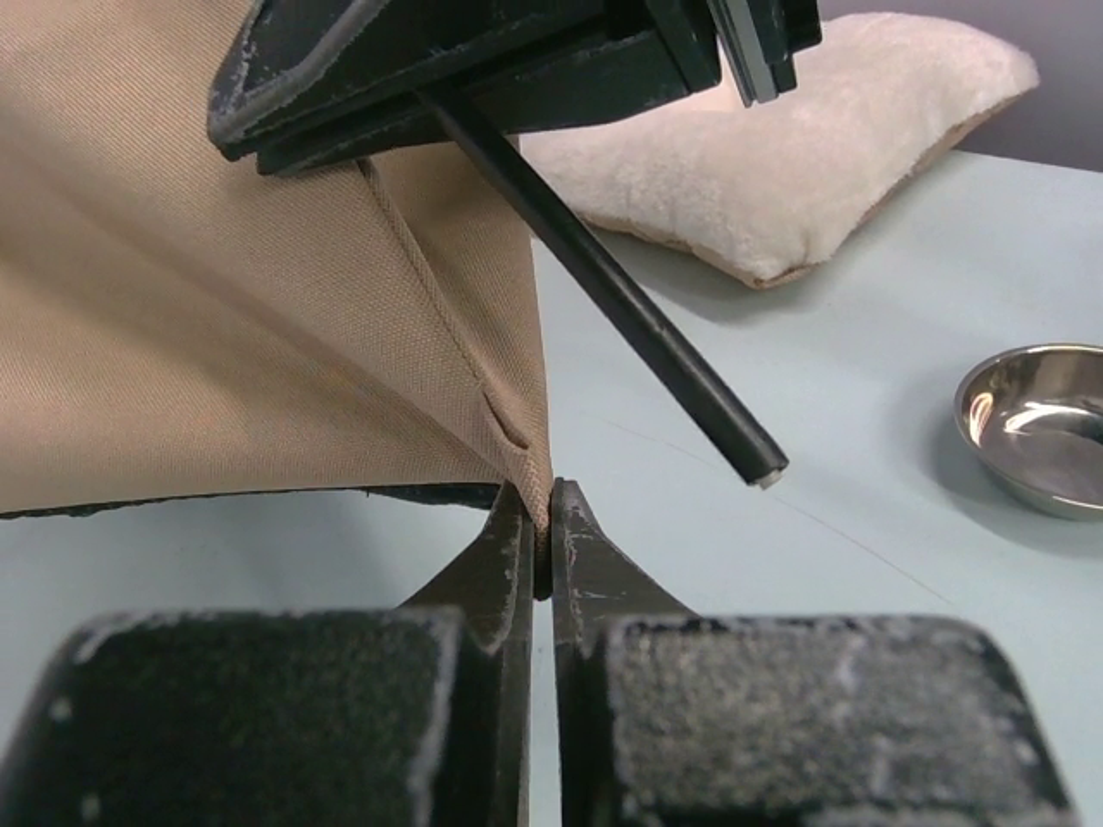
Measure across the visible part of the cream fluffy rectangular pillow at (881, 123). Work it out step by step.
Actual span ≈ 38.7 cm
Edges: (605, 229), (1035, 65)
Apparent span = √((1035 - 605)² + (229 - 65)²) = 460 px
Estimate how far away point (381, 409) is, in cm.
15.3
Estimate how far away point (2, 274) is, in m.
0.179
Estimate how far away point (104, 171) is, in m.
0.138
